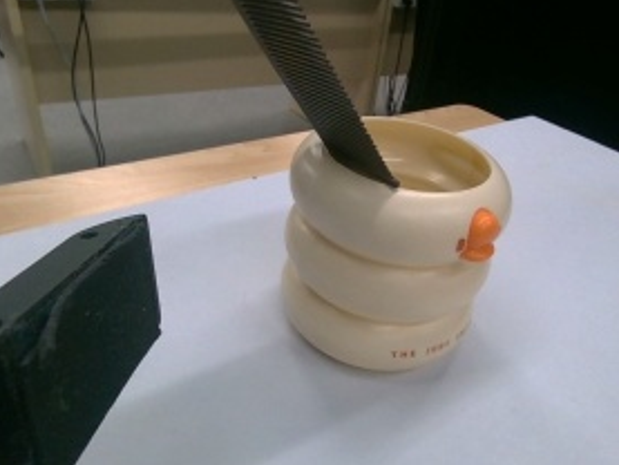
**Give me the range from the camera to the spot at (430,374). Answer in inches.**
Roughly 9.6in

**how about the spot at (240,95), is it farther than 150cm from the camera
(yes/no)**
Yes

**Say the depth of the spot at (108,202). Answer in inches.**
Roughly 14.7in

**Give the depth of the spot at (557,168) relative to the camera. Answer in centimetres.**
Roughly 46.4cm

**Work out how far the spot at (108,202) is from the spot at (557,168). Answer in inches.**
Roughly 16.1in

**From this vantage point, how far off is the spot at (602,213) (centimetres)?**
Roughly 39.9cm

